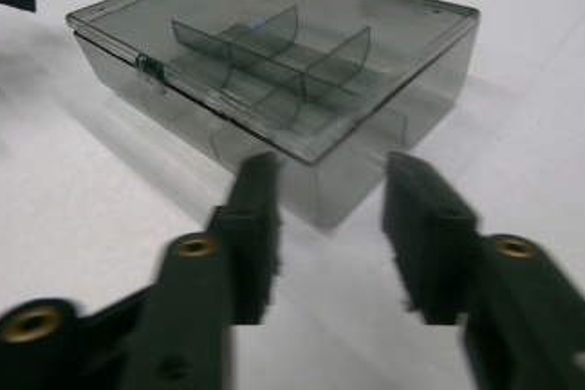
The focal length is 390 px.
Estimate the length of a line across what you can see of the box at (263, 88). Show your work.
Real span ≈ 19.2 cm
Endpoints: (84, 49), (432, 125)
Span in pixels = √((432 − 84)² + (125 − 49)²) = 356 px
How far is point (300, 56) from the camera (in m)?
0.258
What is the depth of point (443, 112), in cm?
20.3
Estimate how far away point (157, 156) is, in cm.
20.6
